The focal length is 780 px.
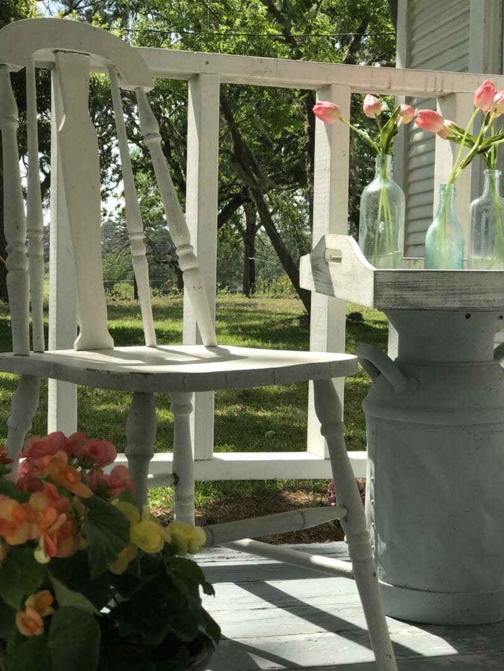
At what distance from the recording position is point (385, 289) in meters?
1.16

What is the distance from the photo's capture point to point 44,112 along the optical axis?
8562 millimetres

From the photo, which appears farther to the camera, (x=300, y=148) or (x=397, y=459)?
(x=300, y=148)

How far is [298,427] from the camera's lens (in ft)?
16.2

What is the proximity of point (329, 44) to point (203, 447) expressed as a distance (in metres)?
11.1

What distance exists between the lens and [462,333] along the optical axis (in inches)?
54.7

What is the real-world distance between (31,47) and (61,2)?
15.8 metres

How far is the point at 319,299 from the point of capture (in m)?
1.82

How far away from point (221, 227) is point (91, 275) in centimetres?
1350

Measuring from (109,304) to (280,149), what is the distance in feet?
15.6

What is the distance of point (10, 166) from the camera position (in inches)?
50.5

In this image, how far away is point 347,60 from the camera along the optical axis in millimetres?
11922

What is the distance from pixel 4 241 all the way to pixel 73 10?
8.43 meters

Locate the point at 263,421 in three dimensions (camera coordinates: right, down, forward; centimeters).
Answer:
(7, 56, 508)

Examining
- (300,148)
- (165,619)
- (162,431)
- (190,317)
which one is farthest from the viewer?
(300,148)

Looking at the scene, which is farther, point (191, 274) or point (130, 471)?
point (191, 274)

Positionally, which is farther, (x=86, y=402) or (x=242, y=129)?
(x=242, y=129)

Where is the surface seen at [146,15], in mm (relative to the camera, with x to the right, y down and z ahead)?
(-1959, -5959, 14555)

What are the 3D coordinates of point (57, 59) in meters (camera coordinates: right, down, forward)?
(-0.37, -0.52, 1.47)

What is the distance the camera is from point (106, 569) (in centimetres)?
78

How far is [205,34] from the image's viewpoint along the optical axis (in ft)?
34.3

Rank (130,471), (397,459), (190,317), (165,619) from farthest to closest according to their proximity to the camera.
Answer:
(190,317) → (397,459) → (130,471) → (165,619)

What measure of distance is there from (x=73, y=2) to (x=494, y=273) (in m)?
16.1
